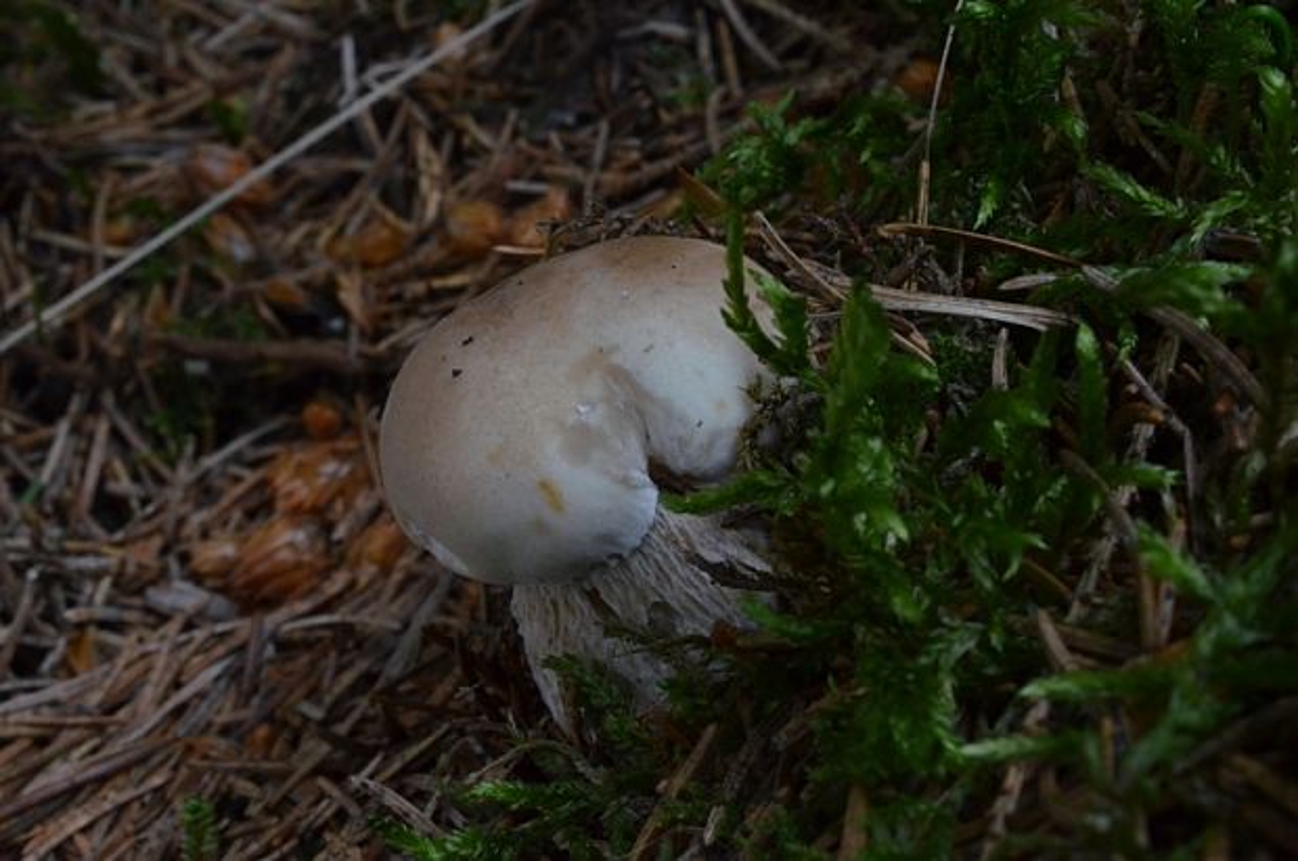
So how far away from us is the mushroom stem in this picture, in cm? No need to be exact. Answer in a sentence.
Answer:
That's 29cm.
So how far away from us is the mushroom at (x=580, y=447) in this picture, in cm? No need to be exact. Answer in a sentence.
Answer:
That's 27cm.
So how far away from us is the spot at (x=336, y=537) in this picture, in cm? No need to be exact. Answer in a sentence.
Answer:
That's 38cm.
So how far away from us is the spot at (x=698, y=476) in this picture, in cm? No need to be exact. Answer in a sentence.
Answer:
That's 28cm.
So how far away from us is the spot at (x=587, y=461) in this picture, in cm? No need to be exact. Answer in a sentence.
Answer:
That's 27cm.
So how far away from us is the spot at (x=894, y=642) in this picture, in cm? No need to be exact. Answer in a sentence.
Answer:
That's 25cm.
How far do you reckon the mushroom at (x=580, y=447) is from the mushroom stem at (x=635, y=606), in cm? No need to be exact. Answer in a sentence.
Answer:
It comes to 4cm.
